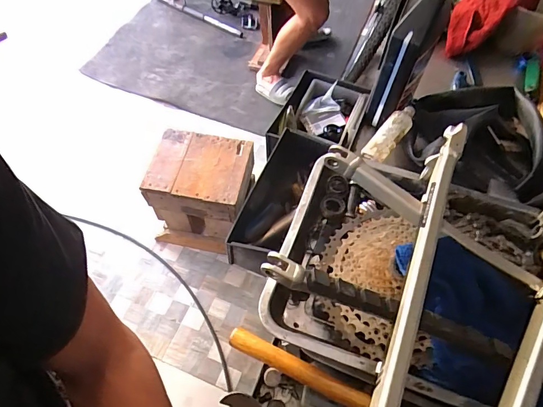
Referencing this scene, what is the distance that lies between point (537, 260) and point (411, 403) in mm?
239

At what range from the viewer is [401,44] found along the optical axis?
57.0cm

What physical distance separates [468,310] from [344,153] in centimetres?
22.0

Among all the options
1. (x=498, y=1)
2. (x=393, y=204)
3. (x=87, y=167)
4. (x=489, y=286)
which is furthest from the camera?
(x=87, y=167)

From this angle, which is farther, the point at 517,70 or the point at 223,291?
the point at 223,291

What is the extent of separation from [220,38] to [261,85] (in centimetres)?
46.0

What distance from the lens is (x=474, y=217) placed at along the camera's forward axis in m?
0.509

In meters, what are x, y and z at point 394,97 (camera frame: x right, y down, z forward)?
(0.208, -0.179, 0.653)

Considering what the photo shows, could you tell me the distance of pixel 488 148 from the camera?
0.637 metres

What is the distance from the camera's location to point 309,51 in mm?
2072

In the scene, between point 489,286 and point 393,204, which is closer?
point 489,286

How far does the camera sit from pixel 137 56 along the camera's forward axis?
6.741 feet

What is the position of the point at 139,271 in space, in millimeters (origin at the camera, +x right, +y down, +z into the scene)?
(-496, 257, 1462)

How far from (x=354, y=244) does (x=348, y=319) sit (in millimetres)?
94

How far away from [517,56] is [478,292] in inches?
26.07

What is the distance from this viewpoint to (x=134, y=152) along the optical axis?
2038 millimetres

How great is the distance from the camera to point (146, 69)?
6.517 feet

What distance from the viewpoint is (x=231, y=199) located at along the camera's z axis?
1.155m

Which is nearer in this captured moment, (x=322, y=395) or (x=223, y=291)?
(x=322, y=395)

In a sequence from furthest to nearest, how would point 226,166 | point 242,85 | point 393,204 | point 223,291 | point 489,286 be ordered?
point 242,85 > point 223,291 > point 226,166 > point 393,204 > point 489,286

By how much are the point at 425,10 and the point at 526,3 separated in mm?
398

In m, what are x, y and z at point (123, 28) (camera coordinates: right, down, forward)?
(-0.843, -0.993, 2.204)

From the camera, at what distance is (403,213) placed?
18.84 inches
